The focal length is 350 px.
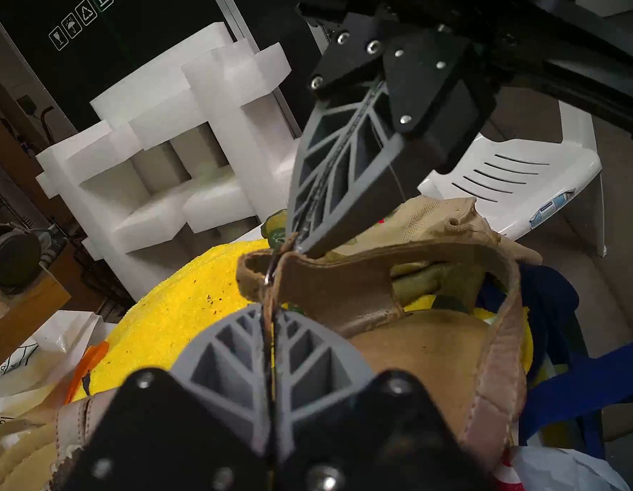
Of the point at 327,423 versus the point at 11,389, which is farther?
the point at 11,389

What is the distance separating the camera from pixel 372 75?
11.8cm

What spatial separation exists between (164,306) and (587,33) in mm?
318

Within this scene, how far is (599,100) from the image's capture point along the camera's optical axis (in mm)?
84

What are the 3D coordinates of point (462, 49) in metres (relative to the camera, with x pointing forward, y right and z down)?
(0.092, 0.042, -0.054)

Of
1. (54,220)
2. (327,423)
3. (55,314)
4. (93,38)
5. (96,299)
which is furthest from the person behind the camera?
(54,220)

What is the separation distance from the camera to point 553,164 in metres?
0.91

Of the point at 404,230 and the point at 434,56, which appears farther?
the point at 404,230

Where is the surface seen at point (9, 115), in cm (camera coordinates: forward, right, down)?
(213.8, -237.1, -99.4)

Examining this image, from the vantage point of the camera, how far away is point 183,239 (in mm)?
1183

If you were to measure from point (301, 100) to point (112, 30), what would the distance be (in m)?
0.67

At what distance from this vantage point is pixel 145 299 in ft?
1.15

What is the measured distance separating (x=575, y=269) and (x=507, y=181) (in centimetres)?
45.2

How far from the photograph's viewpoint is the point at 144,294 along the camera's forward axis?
1117 mm

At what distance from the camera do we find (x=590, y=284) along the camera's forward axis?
1.06 m

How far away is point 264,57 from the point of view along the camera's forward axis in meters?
0.80

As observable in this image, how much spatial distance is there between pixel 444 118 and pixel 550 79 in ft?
0.11

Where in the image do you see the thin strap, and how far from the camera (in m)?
[267,314], 0.112 m
